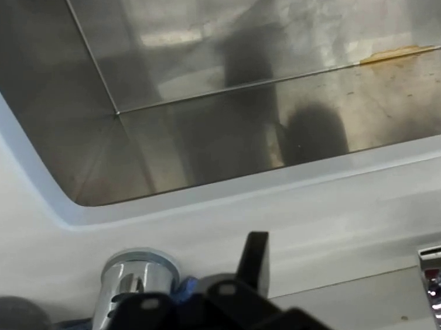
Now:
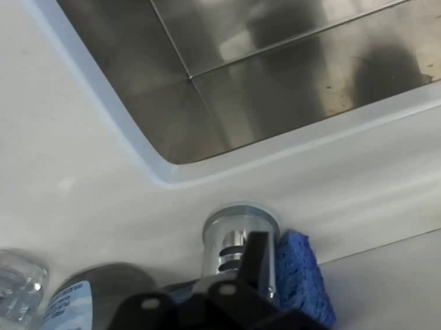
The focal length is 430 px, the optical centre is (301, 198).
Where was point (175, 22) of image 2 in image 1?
[107, 60]
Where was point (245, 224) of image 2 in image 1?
[145, 271]
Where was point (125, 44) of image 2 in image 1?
[47, 81]
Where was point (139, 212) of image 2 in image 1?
[38, 249]
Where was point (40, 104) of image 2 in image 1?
out of view
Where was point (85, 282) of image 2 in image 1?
out of view
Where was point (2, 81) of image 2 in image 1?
out of view
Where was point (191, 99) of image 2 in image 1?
[114, 136]
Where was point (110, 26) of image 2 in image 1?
[34, 65]
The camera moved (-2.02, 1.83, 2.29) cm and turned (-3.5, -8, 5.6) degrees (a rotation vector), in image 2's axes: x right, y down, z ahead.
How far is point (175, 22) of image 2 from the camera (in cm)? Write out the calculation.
Match in image 1: (107, 60)
Lens distortion: small
With the camera's turn undone = (107, 60) rotated by (3.5, 8, -5.6) degrees = (159, 55)
Disparity in y = 55 - 22 = 33 px
Pixels from centre = 55 - 198 = -143 px
Depth = (focal length * move down - pixels from centre * move ahead) / disparity = (430 * 1.83 - (-143) * 2.29) / 33 = (786.9 - (-327.47)) / 33 = 1114.37 / 33 = 33.8 cm
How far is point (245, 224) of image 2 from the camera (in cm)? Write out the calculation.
Match in image 1: (145, 271)
Lens distortion: small
With the camera's turn undone = (145, 271) rotated by (3.5, 8, -5.6) degrees = (217, 253)
Disparity in y = 253 - 224 = 29 px
Pixels from centre = 253 - 198 = 55 px
Depth = (focal length * move down - pixels from centre * move ahead) / disparity = (430 * 1.83 - 55 * 2.29) / 29 = (786.9 - 125.95) / 29 = 660.95 / 29 = 22.8 cm
